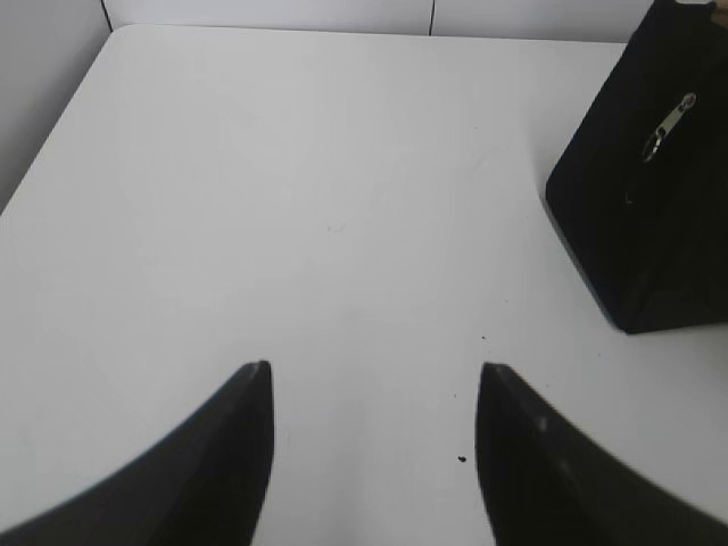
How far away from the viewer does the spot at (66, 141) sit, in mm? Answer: 524 mm.
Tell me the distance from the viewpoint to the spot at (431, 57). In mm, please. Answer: The depth is 638 mm.
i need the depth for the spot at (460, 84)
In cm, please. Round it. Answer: The depth is 60 cm.
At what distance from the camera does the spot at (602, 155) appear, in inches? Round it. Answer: Maybe 16 in.
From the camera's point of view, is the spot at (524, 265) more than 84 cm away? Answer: no
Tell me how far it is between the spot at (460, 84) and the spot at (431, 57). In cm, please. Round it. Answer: ~6 cm
